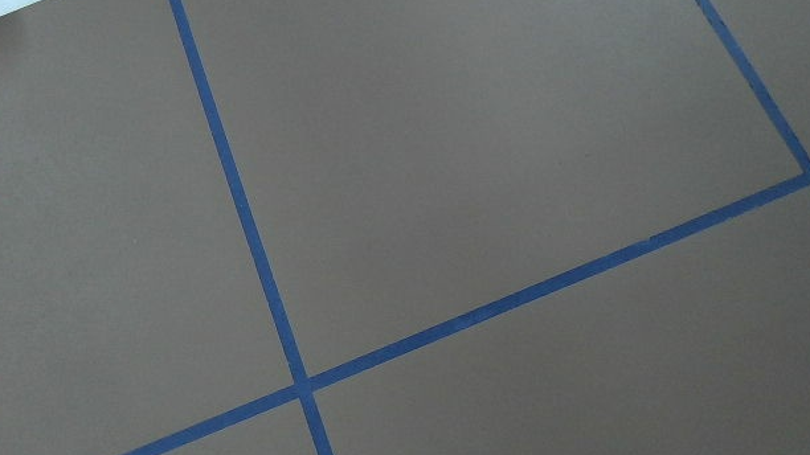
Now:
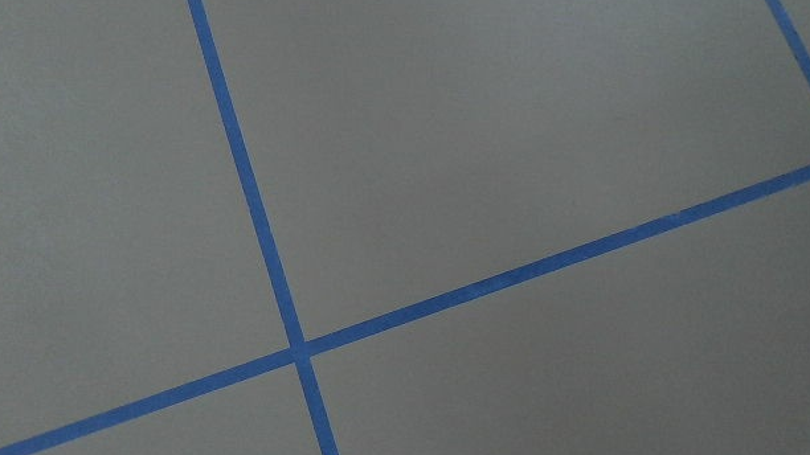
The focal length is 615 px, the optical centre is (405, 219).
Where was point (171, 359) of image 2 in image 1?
[187, 400]
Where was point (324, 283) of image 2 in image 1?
[323, 323]
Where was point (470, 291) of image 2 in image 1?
[457, 323]
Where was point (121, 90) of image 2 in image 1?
[137, 159]
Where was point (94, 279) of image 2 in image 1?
[117, 330]
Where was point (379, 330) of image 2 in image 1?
[375, 363]
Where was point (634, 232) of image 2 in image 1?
[608, 259]
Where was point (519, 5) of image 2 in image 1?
[490, 59]
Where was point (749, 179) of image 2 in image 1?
[714, 203]
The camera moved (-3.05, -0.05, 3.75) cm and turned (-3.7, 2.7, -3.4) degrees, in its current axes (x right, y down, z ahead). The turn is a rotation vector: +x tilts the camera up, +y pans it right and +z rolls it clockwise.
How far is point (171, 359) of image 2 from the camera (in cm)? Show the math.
In image 1: (187, 400)
Lens distortion: small
With the camera's turn undone = (187, 400) rotated by (3.7, -2.7, 3.4) degrees = (148, 346)
Disparity in x = 148 − 171 = -23 px
Pixels from centre = 148 − 405 = -257 px
Depth = (focal length × move right − pixels from centre × move ahead) ÷ disparity = (615 × (-3.05) − (-257) × 3.75) ÷ (-23) = (-1875.75 − (-963.75)) ÷ (-23) = -912 ÷ (-23) = 39.7 cm
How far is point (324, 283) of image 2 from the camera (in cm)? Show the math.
In image 1: (323, 323)
Lens distortion: small
With the camera's turn undone = (323, 323) rotated by (3.7, -2.7, 3.4) degrees = (289, 277)
Disparity in x = 289 − 324 = -35 px
Pixels from centre = 289 − 405 = -116 px
Depth = (focal length × move right − pixels from centre × move ahead) ÷ disparity = (615 × (-3.05) − (-116) × 3.75) ÷ (-35) = (-1875.75 − (-435)) ÷ (-35) = -1440.75 ÷ (-35) = 41.2 cm
